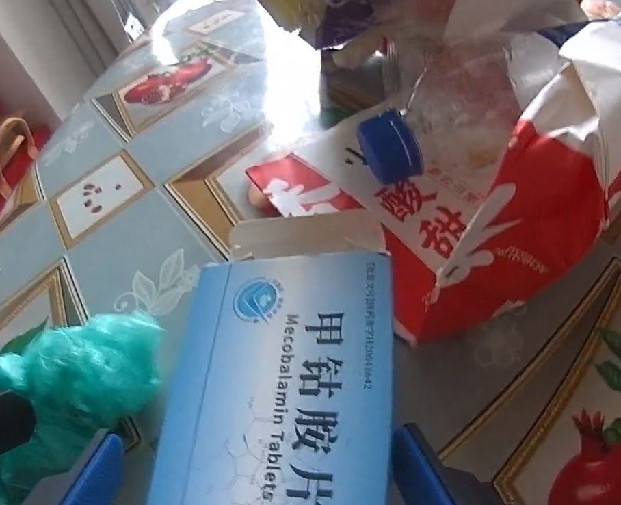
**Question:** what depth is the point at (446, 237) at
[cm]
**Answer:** 16.8

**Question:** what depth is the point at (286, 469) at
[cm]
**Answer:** 9.7

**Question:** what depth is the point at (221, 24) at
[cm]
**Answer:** 40.6

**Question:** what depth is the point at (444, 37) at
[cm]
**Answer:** 17.8

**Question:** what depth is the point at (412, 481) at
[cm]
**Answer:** 9.1

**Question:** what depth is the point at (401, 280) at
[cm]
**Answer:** 16.0

